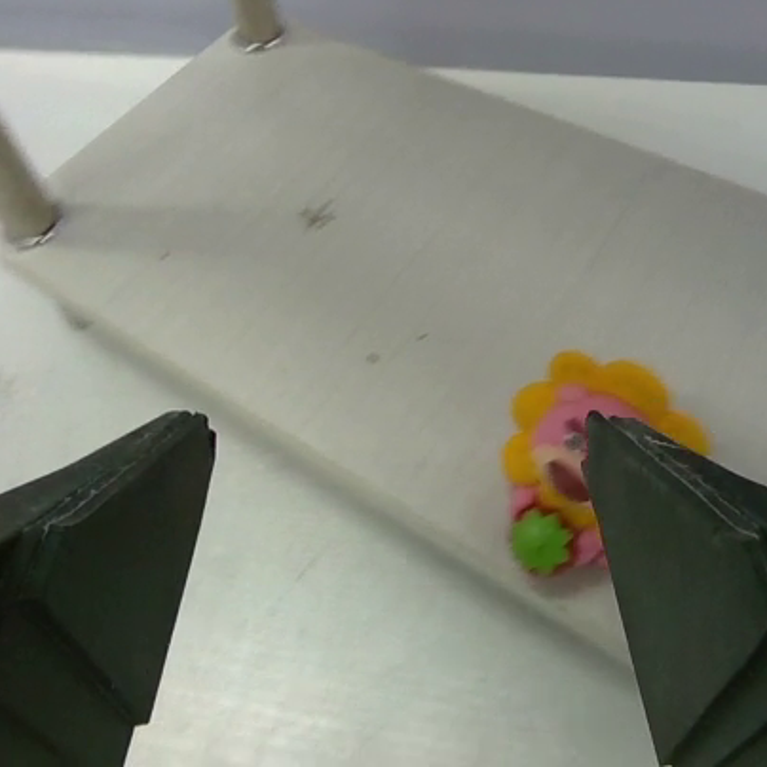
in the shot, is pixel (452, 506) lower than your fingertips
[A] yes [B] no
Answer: A
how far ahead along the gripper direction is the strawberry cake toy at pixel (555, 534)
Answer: 0.6 cm
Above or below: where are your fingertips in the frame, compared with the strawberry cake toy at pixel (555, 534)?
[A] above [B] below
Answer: A
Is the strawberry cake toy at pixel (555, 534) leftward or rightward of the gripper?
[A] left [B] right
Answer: B
